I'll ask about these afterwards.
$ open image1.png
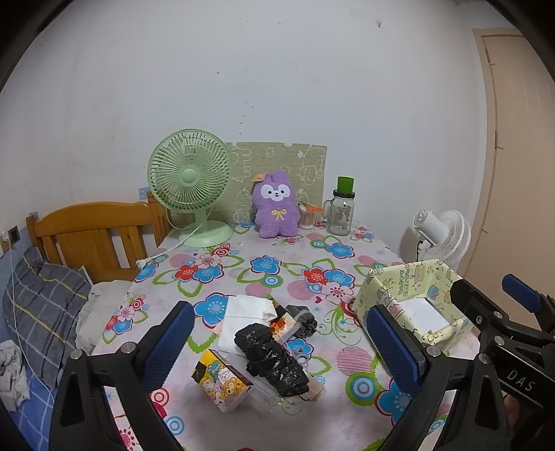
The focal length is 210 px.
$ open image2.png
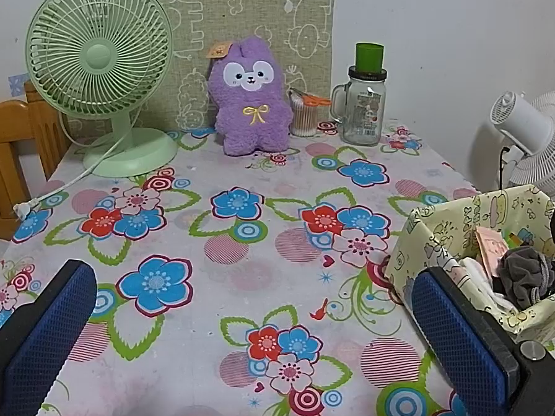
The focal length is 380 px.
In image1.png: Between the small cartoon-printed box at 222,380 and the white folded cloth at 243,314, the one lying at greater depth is the white folded cloth.
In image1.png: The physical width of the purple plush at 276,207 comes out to 133 mm.
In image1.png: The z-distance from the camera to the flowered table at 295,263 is 516 mm.
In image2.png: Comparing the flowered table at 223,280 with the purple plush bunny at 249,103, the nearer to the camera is the flowered table.
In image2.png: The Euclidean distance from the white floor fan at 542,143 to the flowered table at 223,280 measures 797 mm.
